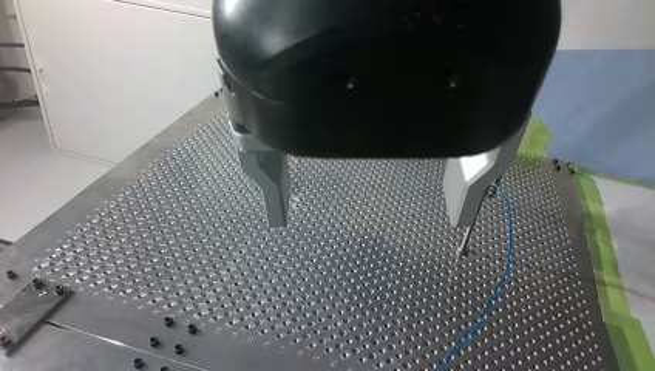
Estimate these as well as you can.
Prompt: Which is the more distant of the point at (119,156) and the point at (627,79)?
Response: the point at (119,156)

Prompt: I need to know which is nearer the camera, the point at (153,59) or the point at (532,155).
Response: the point at (532,155)

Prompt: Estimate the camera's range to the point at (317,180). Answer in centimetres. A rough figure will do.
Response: 84 cm

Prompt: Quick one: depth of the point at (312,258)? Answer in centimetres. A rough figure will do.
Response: 67 cm

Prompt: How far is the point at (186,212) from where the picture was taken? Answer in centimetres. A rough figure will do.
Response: 72 cm

